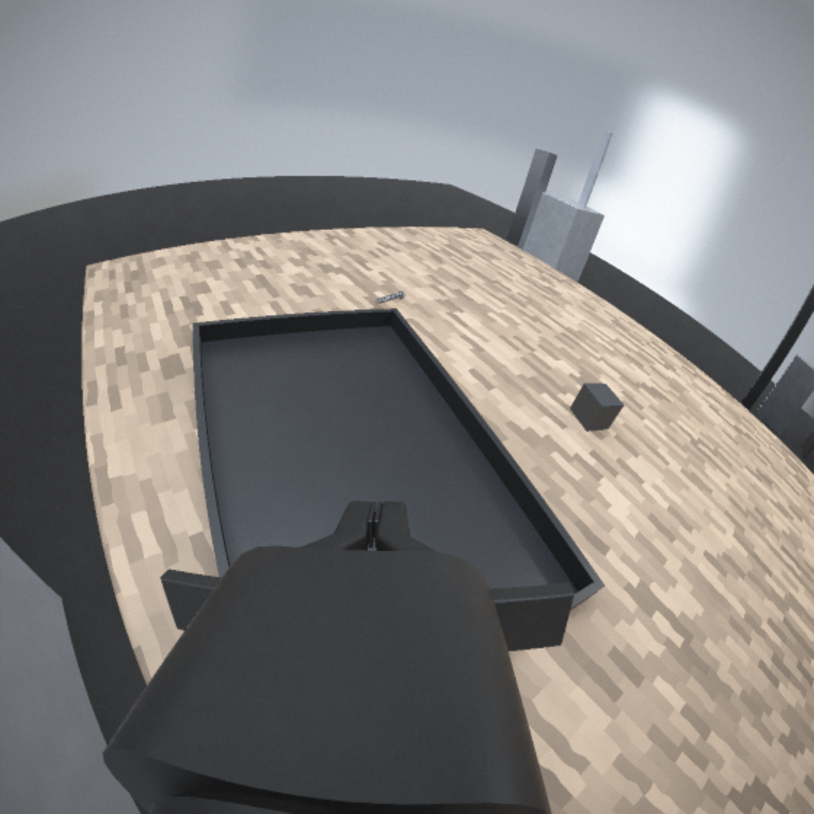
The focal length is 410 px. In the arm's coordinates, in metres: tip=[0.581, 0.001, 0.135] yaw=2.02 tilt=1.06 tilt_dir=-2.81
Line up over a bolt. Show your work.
Bolt: pixel (390, 298)
Where the gripper would land if lowered straight down: (363, 563)
Error right in the image: about 0.000 m
Error up in the image: about 0.288 m
Image right, in the arm's axes = (cos(yaw), sin(yaw)) = (cos(2.02), sin(2.02)) = (-0.434, 0.901)
Image up, in the arm's axes = (-sin(yaw), cos(yaw)) = (-0.901, -0.434)
Move = error right * image right + error up * image up = 0.000 * (-0.434, 0.901) + 0.288 * (-0.901, -0.434) = (-0.259, -0.125) m
Goal = tip + move = (0.581, 0.001) + (-0.259, -0.125) = (0.322, -0.124) m
Distance to move = sqrt((-0.259)^2 + (-0.125)^2) = 0.288 m
Lined up before the move (within 0.02 m)? 0.288 >= 0.02, so no
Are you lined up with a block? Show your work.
Block: pixel (596, 407)
Where the gripper would land if lowered straight down: (363, 563)
Error right in the image: about 0.174 m
Error up in the image: about 0.140 m
Image right, in the arm's axes = (cos(yaw), sin(yaw)) = (cos(2.02), sin(2.02)) = (-0.434, 0.901)
Image up, in the arm's axes = (-sin(yaw), cos(yaw)) = (-0.901, -0.434)
Move = error right * image right + error up * image up = 0.174 * (-0.434, 0.901) + 0.140 * (-0.901, -0.434) = (-0.202, 0.096) m
Goal = tip + move = (0.581, 0.001) + (-0.202, 0.096) = (0.379, 0.097) m
Distance to move = sqrt((-0.202)^2 + 0.096^2) = 0.224 m
Lined up (within 0.02 m)? 0.224 >= 0.02, so no
